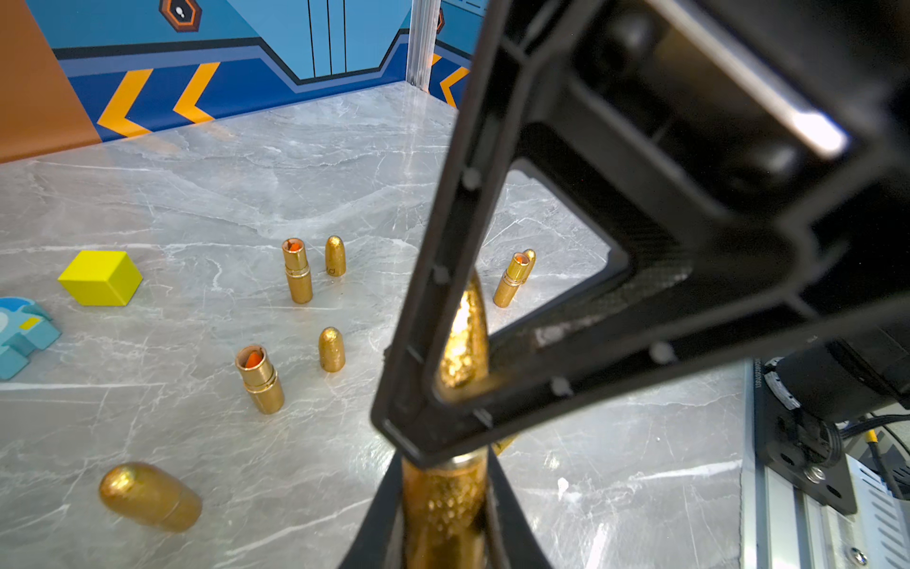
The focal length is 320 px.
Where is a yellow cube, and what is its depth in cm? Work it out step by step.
Pixel: (102, 277)
Opposite edges: (99, 305), (100, 251)
Apparent size = √((100 − 99)² + (305 − 251)²) = 54 px
Real size ≈ 3.9 cm
Depth = focal length × real size ÷ apparent size = 320 × 3.9 ÷ 54 = 23.1 cm
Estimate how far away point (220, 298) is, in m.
0.277
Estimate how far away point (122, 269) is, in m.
0.250
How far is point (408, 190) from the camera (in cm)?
43.7
